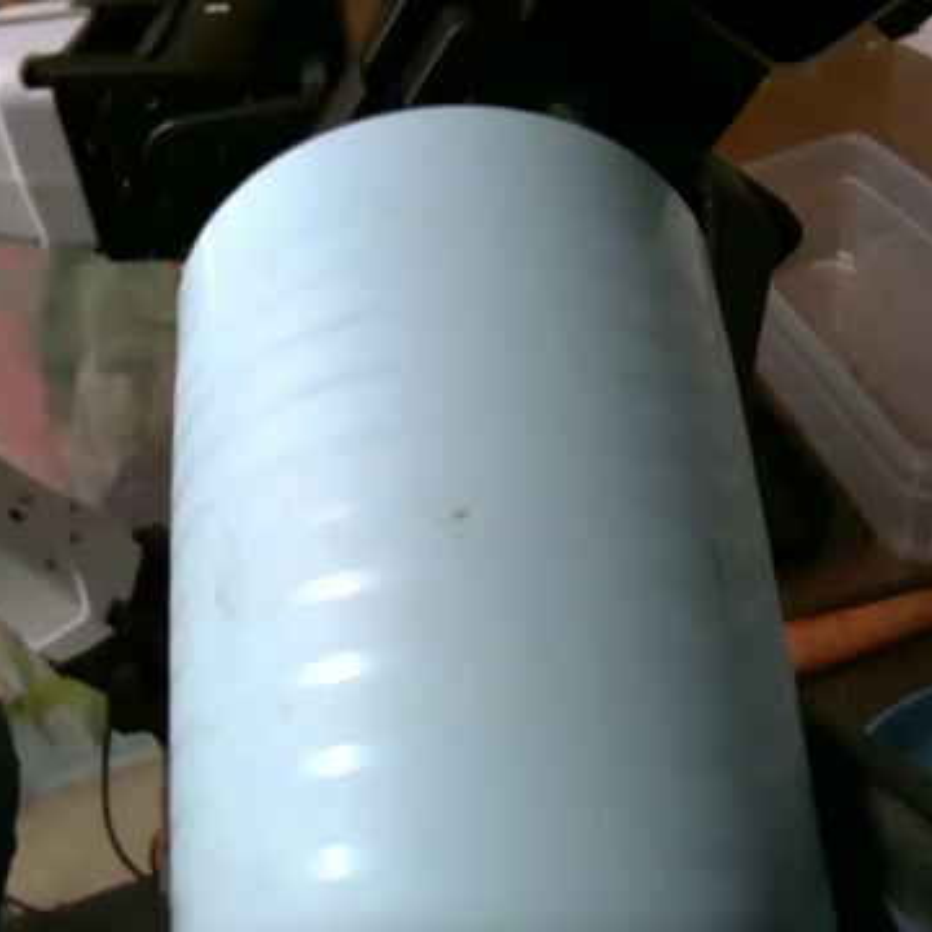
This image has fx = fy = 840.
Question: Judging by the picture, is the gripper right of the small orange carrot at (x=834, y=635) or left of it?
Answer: left

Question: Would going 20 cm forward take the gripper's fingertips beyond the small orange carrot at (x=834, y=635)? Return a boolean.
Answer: false

